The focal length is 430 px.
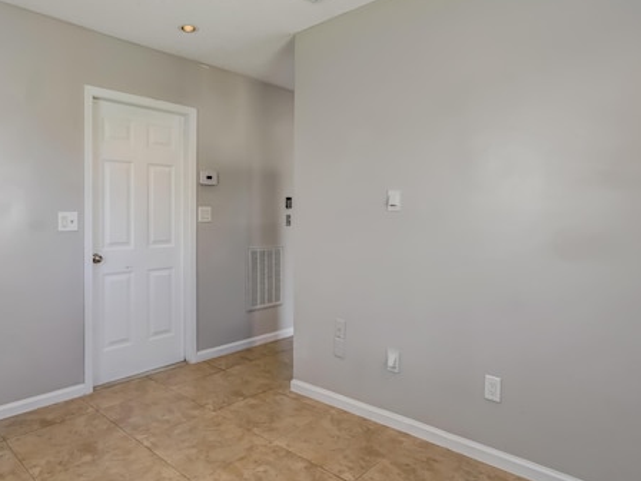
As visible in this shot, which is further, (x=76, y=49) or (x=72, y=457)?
(x=76, y=49)

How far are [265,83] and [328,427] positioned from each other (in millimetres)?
2882

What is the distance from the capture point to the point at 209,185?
3.42 m

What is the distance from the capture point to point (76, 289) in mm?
2665

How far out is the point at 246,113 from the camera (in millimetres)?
3700

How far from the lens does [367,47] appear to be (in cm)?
253

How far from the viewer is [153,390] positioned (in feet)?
9.48

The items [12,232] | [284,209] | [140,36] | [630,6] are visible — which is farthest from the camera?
[284,209]

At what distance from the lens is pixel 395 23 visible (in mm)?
2412

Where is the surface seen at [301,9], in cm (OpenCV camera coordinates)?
(-12, -137, 249)

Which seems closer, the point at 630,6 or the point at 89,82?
the point at 630,6

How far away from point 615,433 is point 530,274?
68 cm

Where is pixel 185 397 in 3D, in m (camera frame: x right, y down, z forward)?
(-0.90, 1.03, 2.80)

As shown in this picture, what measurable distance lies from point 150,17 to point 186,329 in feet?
7.48

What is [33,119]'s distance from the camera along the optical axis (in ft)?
7.82

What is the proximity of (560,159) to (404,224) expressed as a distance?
78cm

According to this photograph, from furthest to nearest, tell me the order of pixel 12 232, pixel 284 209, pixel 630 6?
pixel 284 209
pixel 12 232
pixel 630 6

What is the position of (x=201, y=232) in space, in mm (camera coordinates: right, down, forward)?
(-977, -66, 3400)

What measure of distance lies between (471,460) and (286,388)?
1227 mm

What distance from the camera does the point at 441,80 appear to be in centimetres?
229

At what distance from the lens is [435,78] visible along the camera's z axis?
2.30m

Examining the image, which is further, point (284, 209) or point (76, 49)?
point (284, 209)

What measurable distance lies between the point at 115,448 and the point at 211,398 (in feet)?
2.39
